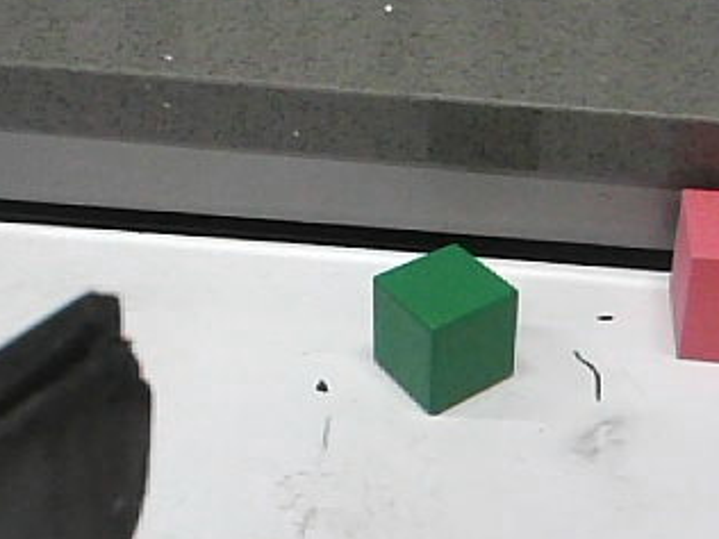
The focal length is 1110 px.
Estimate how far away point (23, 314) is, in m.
0.546
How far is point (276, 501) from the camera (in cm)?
45.1
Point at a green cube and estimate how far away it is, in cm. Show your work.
Pixel: (444, 314)
Edges: (414, 262), (479, 392)
Span in pixels = sqrt((479 - 414)**2 + (392 - 262)**2) = 145 px
True span ~ 6.6 cm
Distance from the camera = focal length * true span / span in pixels = 1110 * 6.6 / 145 = 50.5 cm
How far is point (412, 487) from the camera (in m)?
0.461
